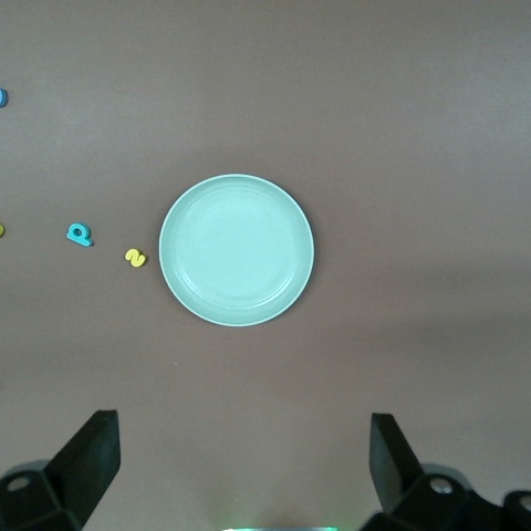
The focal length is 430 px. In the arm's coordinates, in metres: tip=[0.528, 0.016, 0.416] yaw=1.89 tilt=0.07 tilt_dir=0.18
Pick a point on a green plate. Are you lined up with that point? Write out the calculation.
Green plate: at (238, 250)
Going straight down, the gripper lands at: (268, 256)
Gap right in the image ≈ -0.040 m
Gap up in the image ≈ 0.008 m
Image right, in the arm's axes = (cos(yaw), sin(yaw)) = (cos(1.89), sin(1.89)) = (-0.314, 0.949)
Image up, in the arm's axes = (-sin(yaw), cos(yaw)) = (-0.949, -0.314)
Move = gap right × image right + gap up × image up = -0.040 × (-0.314, 0.949) + 0.008 × (-0.949, -0.314) = (0.005, -0.040) m
Goal = tip + move = (0.528, 0.016) + (0.005, -0.040) = (0.533, -0.024) m
Distance to move = √(0.005² + (-0.040)²) = 0.040 m
Lined up (within 0.02 m)? 0.040 ≥ 0.02, so no
